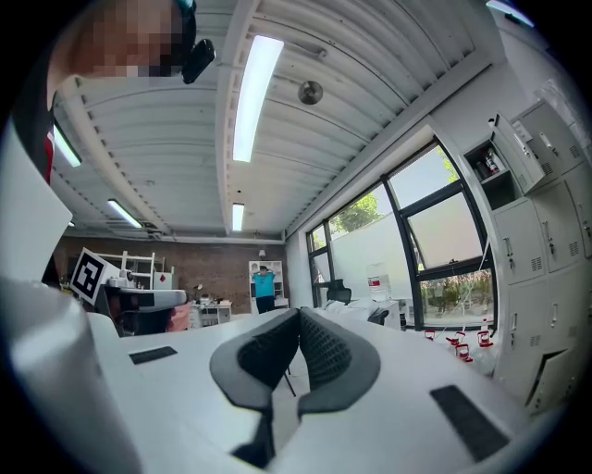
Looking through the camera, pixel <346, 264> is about 10.0 ft away.
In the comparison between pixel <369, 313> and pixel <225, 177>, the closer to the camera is pixel <369, 313>.
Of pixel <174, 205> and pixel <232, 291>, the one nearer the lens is pixel <174, 205>.
